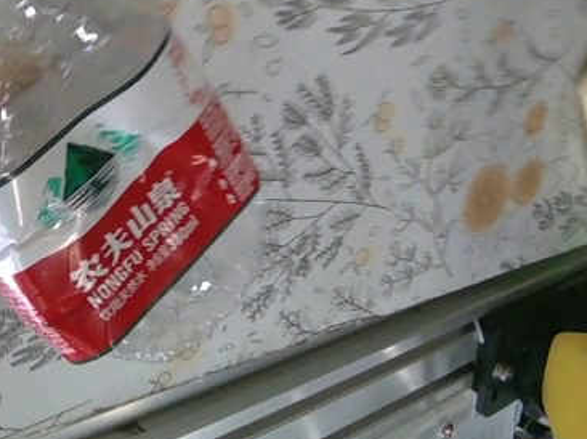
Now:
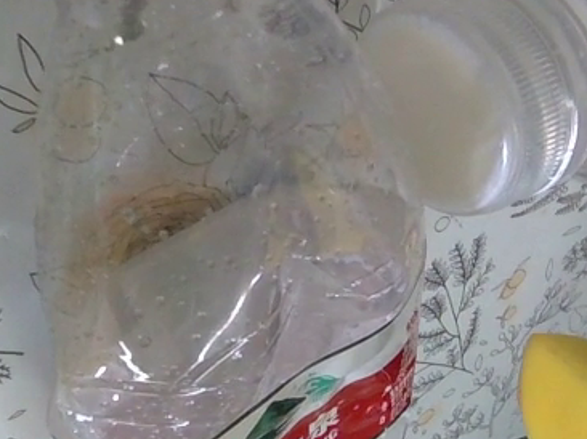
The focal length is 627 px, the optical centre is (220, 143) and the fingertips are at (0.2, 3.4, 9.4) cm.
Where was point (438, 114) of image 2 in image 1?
out of view
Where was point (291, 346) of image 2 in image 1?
[57, 92]
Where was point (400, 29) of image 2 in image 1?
out of view
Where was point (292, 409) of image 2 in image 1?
[107, 163]
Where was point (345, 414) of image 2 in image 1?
[179, 184]
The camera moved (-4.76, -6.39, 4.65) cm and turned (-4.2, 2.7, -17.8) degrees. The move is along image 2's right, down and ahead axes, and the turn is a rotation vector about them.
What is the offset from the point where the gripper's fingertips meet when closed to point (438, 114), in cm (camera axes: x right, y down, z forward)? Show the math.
Match in image 1: out of view, so can't triangulate
Depth: about 10.1 cm
Right of the camera = (x - centre x) * depth / focal length = (438 - 220) * 10.1 / 627 = 3.5 cm
Down from the camera = (y - centre y) * depth / focal length = (114 - 143) * 10.1 / 627 = -0.5 cm
Offset = (right, down, depth) - fingertips = (3.5, -0.5, 10.1) - (0.2, 3.4, 9.4) = (3.3, -3.9, 0.7) cm
Between the fingers? no
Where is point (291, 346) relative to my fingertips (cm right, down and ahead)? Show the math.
Match in image 1: (57, 92)
Lens distortion: small
Without the rotation = (57, 92) rotated by (4.2, -2.7, 17.8) degrees = (55, -8)
Disparity in y = -8 - 346 = -354 px
Pixels from centre = -8 - 143 = -151 px
Depth = (focal length * move down - pixels from centre * move ahead) / disparity = (627 * (-6.39) - (-151) * 4.65) / (-354) = (-4006.53 - (-702.15)) / (-354) = -3304.38 / (-354) = 9.3 cm
Right of the camera = (x - centre x) * depth / focal length = (291 - 220) * 9.3 / 627 = 1.1 cm
Down from the camera = (y - centre y) * depth / focal length = (346 - 143) * 9.3 / 627 = 3.0 cm
Offset = (right, down, depth) - fingertips = (1.1, 3.0, 9.3) - (0.2, 3.4, 9.4) = (0.9, -0.4, -0.1) cm
Between the fingers? yes
